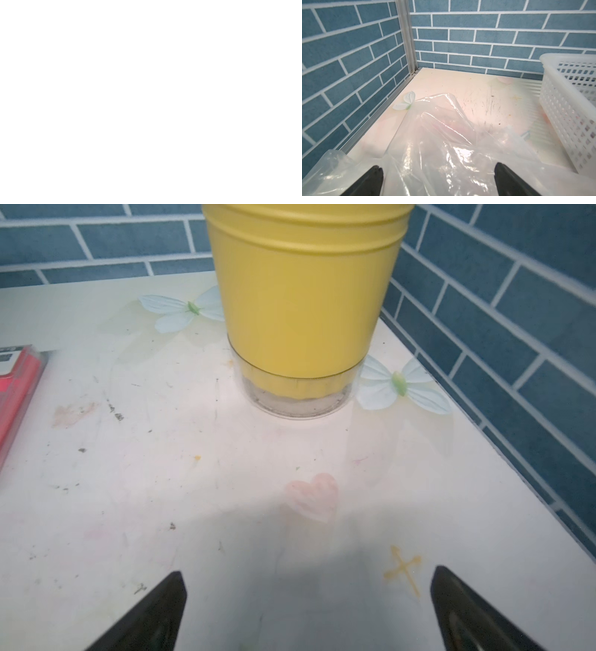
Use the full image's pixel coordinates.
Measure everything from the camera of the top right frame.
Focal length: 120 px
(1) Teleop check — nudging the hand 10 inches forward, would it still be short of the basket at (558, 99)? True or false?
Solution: False
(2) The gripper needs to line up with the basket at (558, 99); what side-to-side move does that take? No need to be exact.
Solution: 9 inches right
